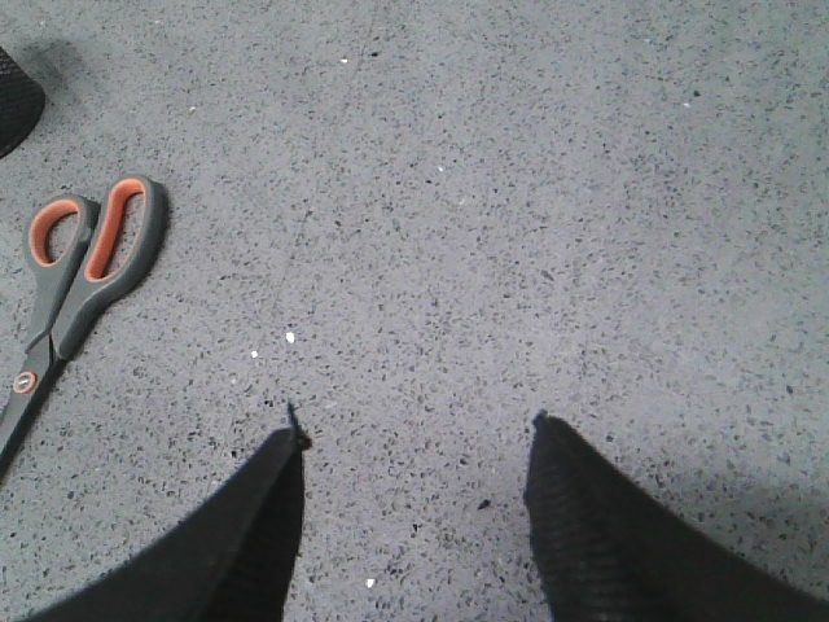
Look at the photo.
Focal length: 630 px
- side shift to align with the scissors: Left: 16.6 cm.
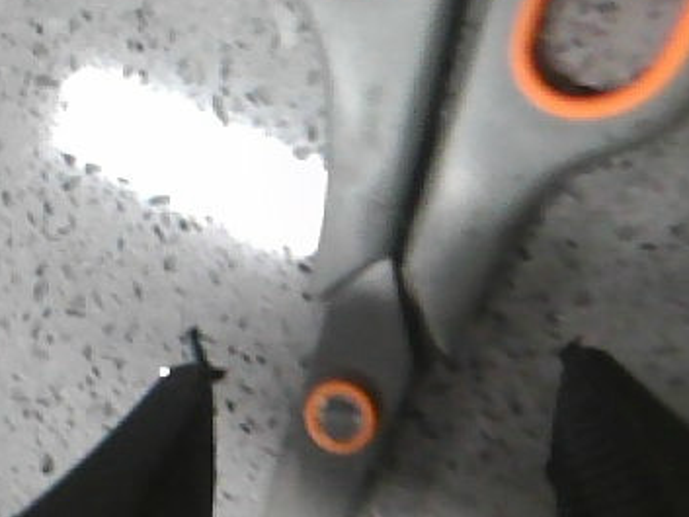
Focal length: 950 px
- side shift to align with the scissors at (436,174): Right: 0.6 cm.
